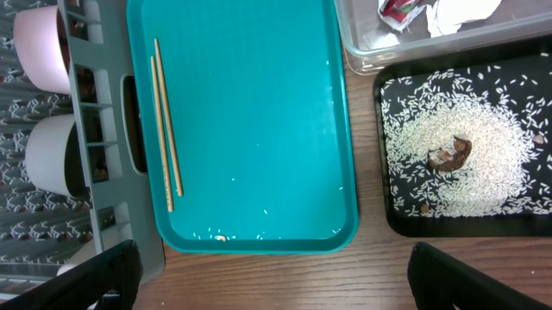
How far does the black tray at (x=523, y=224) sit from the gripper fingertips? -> 0.334 meters
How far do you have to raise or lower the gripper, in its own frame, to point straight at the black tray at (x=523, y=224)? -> down: 0.119 meters
